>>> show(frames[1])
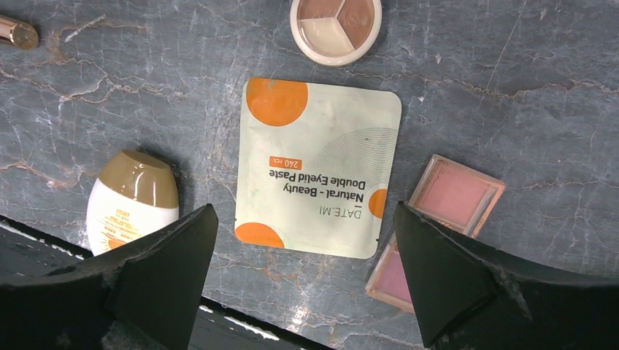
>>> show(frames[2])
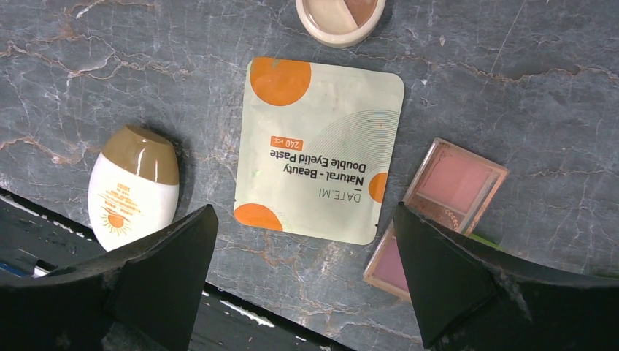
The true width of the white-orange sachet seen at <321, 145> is 99 mm.
